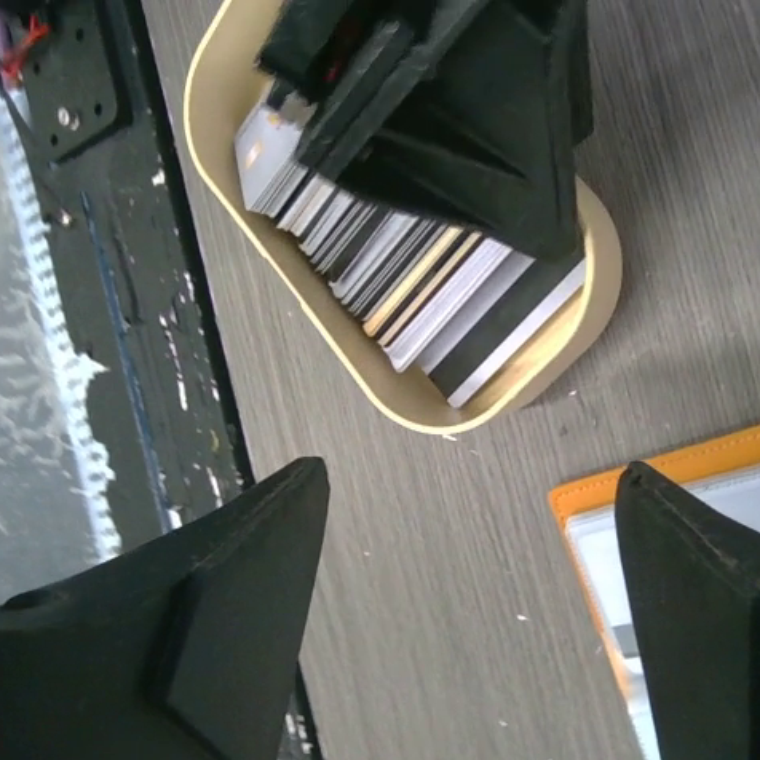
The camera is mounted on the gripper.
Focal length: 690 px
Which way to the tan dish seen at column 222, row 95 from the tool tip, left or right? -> From what I can see, left.
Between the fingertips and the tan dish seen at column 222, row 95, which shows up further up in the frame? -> In the frame, the tan dish seen at column 222, row 95 appears further up.
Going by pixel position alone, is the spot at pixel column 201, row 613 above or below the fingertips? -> In the photo, the spot at pixel column 201, row 613 is below the fingertips.
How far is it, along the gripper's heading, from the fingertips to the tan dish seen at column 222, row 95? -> Something like 192 millimetres.
